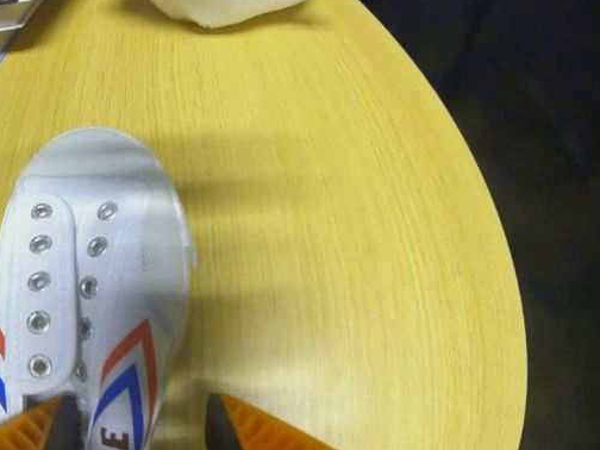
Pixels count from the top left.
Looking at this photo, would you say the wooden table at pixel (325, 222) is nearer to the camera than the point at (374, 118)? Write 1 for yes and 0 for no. 1
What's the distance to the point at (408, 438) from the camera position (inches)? 6.6
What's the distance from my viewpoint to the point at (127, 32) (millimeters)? 273
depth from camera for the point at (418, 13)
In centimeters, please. 62.9
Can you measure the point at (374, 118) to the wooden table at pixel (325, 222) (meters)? 0.109
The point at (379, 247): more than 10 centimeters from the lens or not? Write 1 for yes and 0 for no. 1
